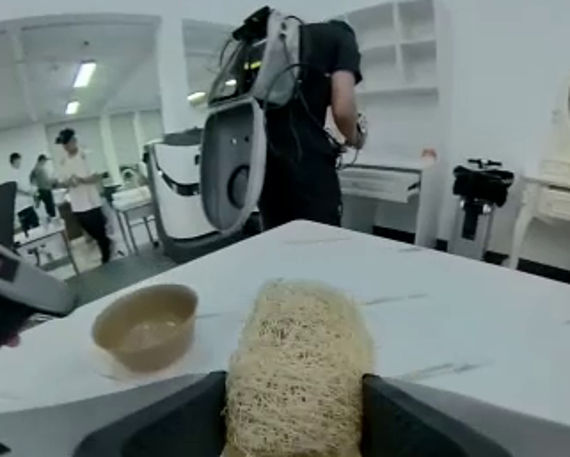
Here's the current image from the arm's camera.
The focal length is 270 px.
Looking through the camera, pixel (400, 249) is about 0.45 meters away.
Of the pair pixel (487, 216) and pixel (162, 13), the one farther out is pixel (162, 13).
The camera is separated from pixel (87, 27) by 2.00 meters.
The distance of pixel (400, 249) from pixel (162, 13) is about 3.18 meters.
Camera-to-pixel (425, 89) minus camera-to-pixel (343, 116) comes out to 0.71 meters.
